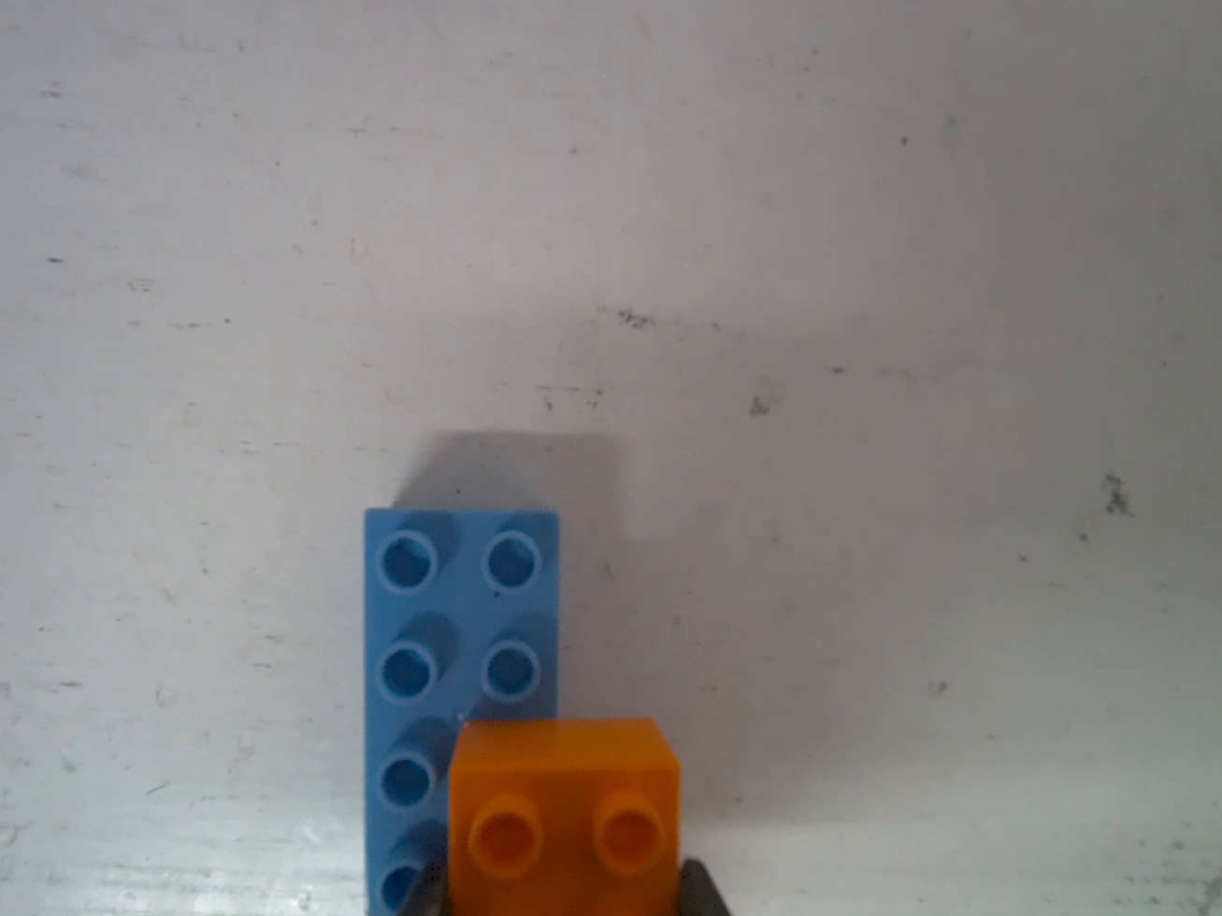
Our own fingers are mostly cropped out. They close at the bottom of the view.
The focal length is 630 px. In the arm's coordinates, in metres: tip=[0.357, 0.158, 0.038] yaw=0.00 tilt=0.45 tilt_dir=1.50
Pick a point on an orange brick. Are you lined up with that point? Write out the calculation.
Orange brick: pixel (566, 906)
Where the gripper would land: (566, 895)
Error right in the image ≈ 0.000 m
Error up in the image ≈ 0.004 m
Image right, in the arm's axes = (cos(yaw), sin(yaw)) = (cos(0.00), sin(0.00)) = (1.000, 0.000)
Image up, in the arm's axes = (-sin(yaw), cos(yaw)) = (0.000, 1.000)
Move = error right * image right + error up * image up = 0.000 * (1.000, 0.000) + 0.004 * (0.000, 1.000) = (0.000, 0.004) m
Target = tip + move = (0.357, 0.158) + (0.000, 0.004) = (0.357, 0.162) m
Length of the move = sqrt(0.000^2 + 0.004^2) = 0.004 m
Lined up (within 0.02 m)? 0.004 < 0.02, so yes
